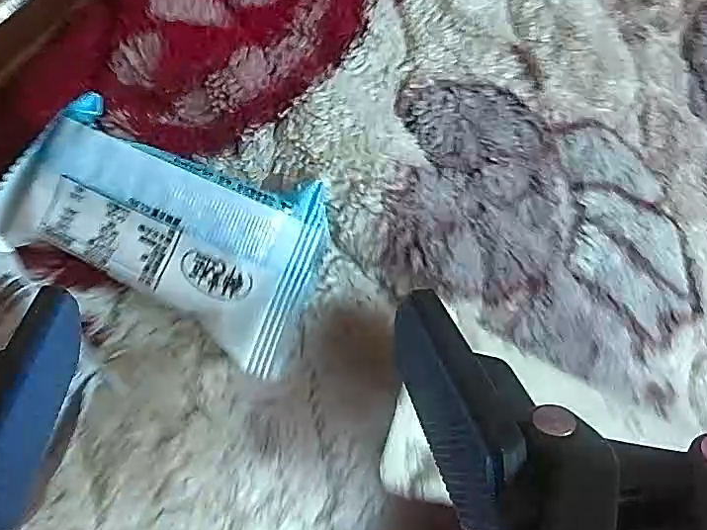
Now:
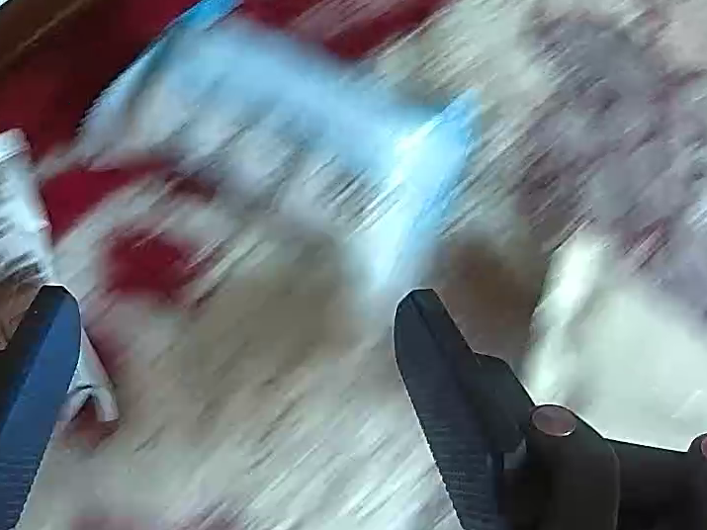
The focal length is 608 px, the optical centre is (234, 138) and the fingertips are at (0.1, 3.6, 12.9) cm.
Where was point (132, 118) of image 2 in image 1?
[27, 204]
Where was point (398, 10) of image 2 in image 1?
[268, 92]
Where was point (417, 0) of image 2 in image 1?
[287, 81]
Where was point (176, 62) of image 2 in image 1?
[64, 151]
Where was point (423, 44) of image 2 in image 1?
[293, 123]
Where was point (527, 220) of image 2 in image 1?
[400, 283]
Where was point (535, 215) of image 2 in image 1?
[409, 276]
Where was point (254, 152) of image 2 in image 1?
[134, 234]
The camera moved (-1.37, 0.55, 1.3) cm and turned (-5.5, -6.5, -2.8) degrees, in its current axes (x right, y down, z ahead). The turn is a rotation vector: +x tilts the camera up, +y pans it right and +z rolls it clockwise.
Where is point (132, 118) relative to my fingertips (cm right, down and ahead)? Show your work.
Match in image 1: (27, 204)
Lens distortion: too large to triangulate
Depth ≈ 14.2 cm
Right of the camera = (x − centre x) × depth ÷ focal length = (132 − 234) × 14.2 ÷ 608 = -2.4 cm
Down from the camera = (y − centre y) × depth ÷ focal length = (118 − 138) × 14.2 ÷ 608 = -0.5 cm
Offset = (right, down, depth) − fingertips = (-2.4, -0.5, 14.2) − (0.1, 3.6, 12.9) = (-2.5, -4.1, 1.3) cm
Between the fingers? no
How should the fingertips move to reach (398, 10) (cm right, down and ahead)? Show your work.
Match in image 1: (268, 92)
Lens distortion: too large to triangulate
Depth ≈ 15.9 cm
Right of the camera ≈ 4.5 cm
Down from the camera ≈ -3.5 cm
Offset = (right, down, depth) − fingertips = (4.5, -3.5, 15.9) − (0.1, 3.6, 12.9) = (4.4, -7.1, 3.0) cm
Between the fingers? no
